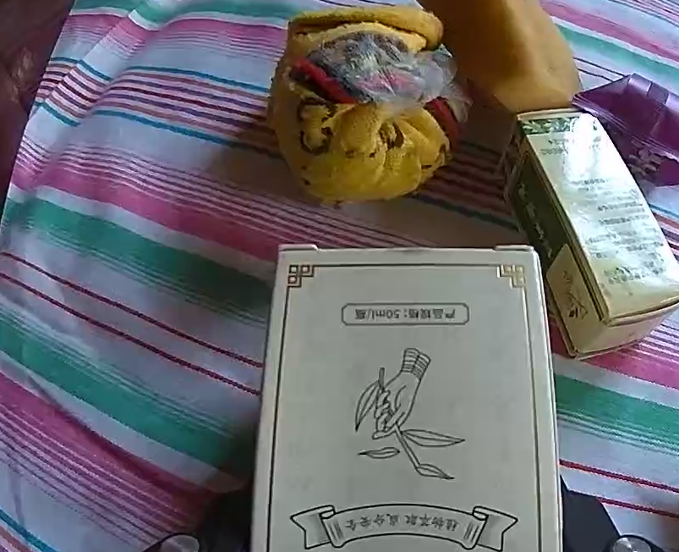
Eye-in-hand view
Comparing the spot at (347, 381) and the spot at (196, 239), the more distant object is the spot at (196, 239).
Comparing the spot at (106, 190) and the spot at (544, 454), the more distant object is the spot at (106, 190).
Comparing the spot at (16, 489) and the spot at (145, 204), the more distant object is the spot at (145, 204).
The spot at (505, 207) sits 171mm from the camera.
Measured point to point, the spot at (544, 454) and the spot at (106, 190) are 170mm apart.
